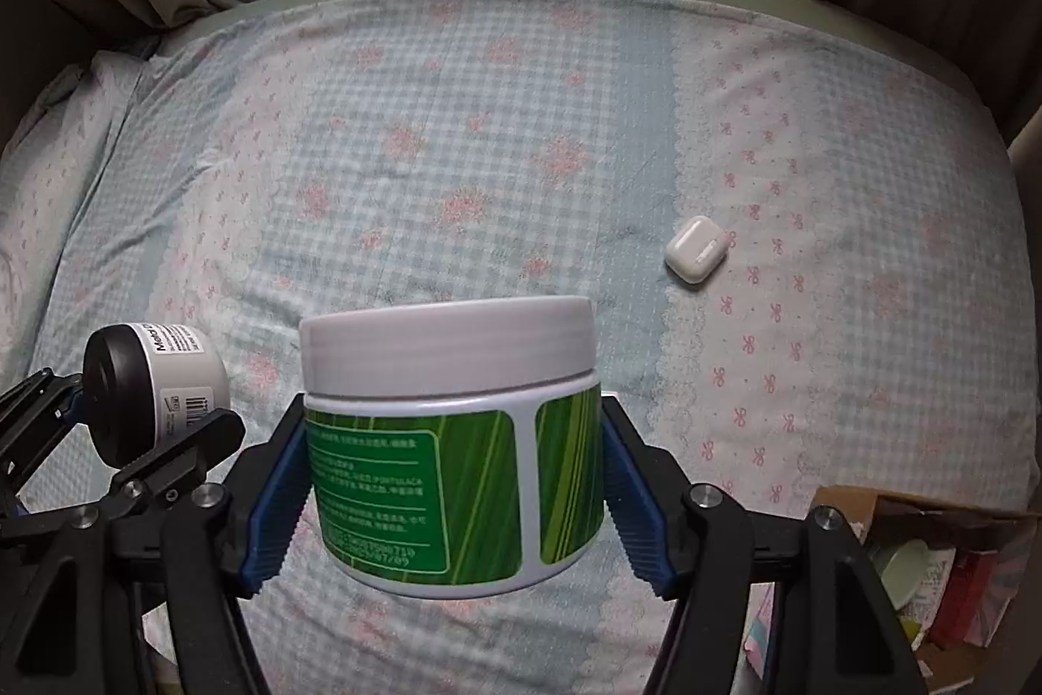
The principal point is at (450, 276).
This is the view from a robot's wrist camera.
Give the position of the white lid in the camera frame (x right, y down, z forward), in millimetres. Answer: (6, 9, 73)
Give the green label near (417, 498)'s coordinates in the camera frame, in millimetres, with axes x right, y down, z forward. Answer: (-6, 37, 73)
